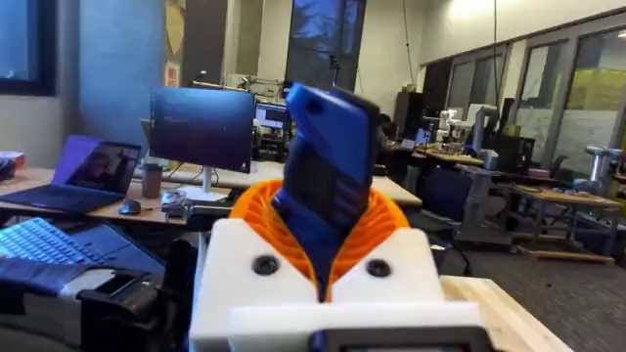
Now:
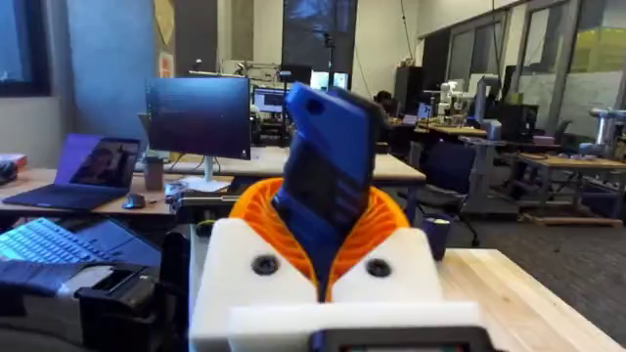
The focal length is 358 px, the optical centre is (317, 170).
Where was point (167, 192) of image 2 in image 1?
[164, 200]
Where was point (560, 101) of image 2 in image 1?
[557, 136]
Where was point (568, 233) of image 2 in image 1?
[560, 267]
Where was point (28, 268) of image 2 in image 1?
[30, 267]
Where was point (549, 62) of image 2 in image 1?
[546, 97]
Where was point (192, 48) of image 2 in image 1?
[198, 59]
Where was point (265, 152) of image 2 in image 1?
[263, 166]
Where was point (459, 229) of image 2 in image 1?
[452, 257]
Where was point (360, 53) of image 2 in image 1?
[363, 76]
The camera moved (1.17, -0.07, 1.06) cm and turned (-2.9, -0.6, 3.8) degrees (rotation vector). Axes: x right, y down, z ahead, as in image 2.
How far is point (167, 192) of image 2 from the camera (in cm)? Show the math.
Same point in image 1: (164, 200)
Lens distortion: small
Without the rotation = (164, 200) rotated by (2.9, 0.6, -3.8) degrees = (171, 192)
Shift in x = 171 - 167 = 4 px, too small to triangulate
Depth by eye ≈ 161.2 cm
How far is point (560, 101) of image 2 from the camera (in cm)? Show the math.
Same point in image 1: (557, 136)
Lens distortion: small
Without the rotation = (557, 136) rotated by (2.9, 0.6, -3.8) degrees = (561, 101)
Shift in x = 561 - 560 = 1 px, too small to triangulate
Depth by eye ≈ 454.0 cm
